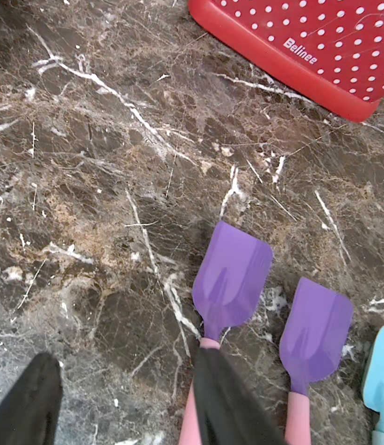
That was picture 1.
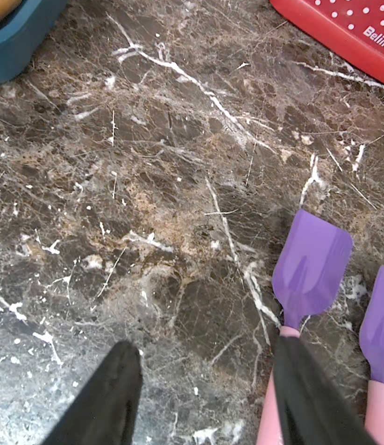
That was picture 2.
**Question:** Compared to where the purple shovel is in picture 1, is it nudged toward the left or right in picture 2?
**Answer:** right

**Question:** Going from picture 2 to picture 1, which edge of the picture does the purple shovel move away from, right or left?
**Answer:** right

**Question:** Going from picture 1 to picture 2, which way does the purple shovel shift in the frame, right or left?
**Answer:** right

